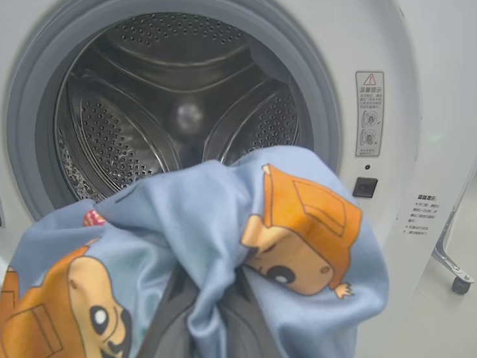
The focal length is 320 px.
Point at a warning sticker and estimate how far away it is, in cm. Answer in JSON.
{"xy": [370, 78], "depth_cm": 26.8}
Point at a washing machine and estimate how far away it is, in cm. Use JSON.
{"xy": [3, 91], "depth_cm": 27.8}
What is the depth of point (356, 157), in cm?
30.0
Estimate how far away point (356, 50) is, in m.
0.258
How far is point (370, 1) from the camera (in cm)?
23.5
